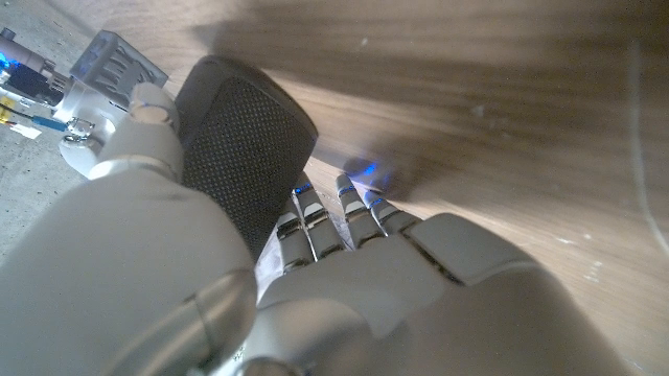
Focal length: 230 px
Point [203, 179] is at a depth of 10.7cm.
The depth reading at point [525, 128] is 5.7cm.
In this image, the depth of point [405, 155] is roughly 10.5cm.
